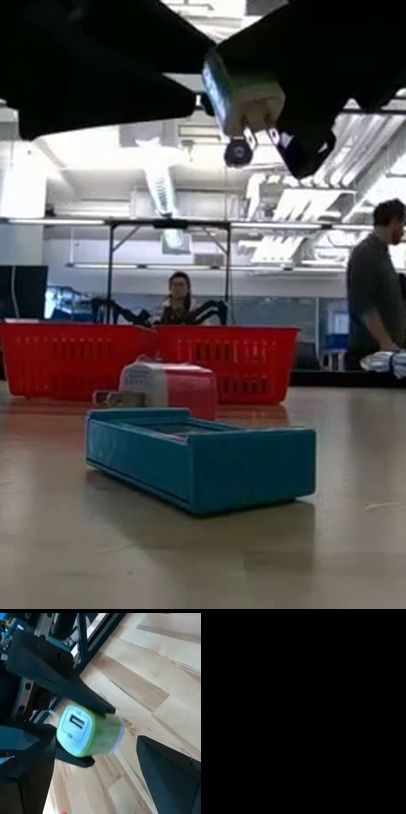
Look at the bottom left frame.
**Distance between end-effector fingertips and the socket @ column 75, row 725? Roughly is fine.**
2 centimeters from the fingertips.

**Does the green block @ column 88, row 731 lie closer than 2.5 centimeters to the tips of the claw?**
Yes.

